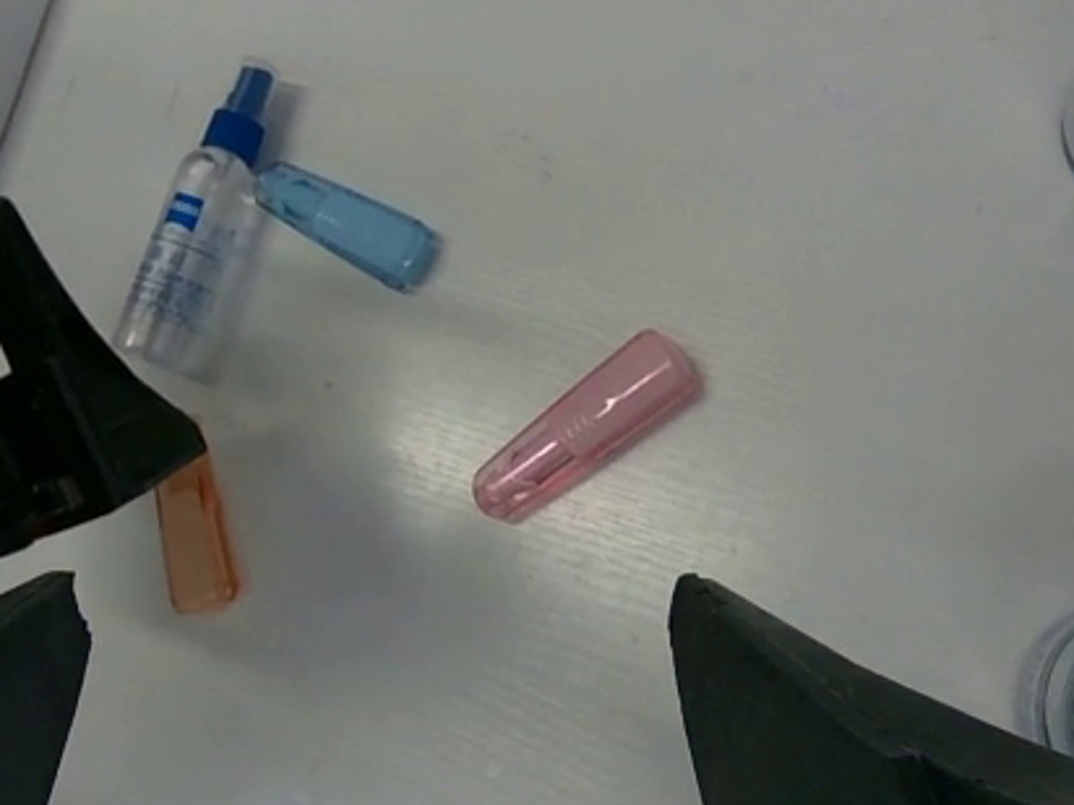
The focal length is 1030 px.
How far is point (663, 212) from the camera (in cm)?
35.5
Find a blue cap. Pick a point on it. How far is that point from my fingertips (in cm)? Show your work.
Where the fingertips would meet: at (373, 601), depth ≈ 14.9 cm
Blue cap: at (238, 123), depth ≈ 40.9 cm
Ahead = object depth − fingertip depth = 40.9 − 14.9 = 26.0 cm
Right of the fingertips ≈ -6.4 cm
Down from the fingertips ≈ -15.8 cm
Total distance = √(ahead² + right² + down²) = √(26.0² + (-6.4)² + (-15.8)²) = 31.1 cm
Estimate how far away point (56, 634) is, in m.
0.14
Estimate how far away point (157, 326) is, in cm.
40.6
